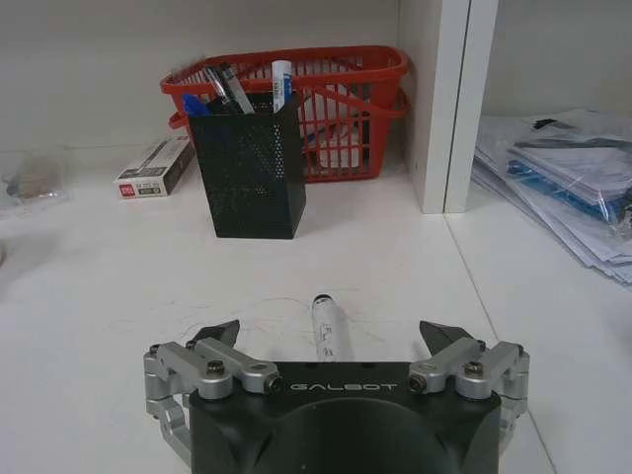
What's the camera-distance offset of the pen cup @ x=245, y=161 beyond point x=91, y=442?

In this image, the pen cup @ x=245, y=161 is behind point x=91, y=442 by roughly 10.7 cm.

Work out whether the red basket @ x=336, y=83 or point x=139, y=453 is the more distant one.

Between point x=139, y=453 and the red basket @ x=336, y=83, the one that lies farther from the camera is the red basket @ x=336, y=83.

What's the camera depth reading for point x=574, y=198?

From the viewpoint of this photo, point x=574, y=198 is 31.3 cm away.

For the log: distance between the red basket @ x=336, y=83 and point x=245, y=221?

distance from the red basket @ x=336, y=83 to point x=245, y=221 is roughly 15.1 cm

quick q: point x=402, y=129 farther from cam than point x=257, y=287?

Yes

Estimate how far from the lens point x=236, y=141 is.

Seen from the camera, point x=236, y=141 lies at a depth of 29.3 cm.

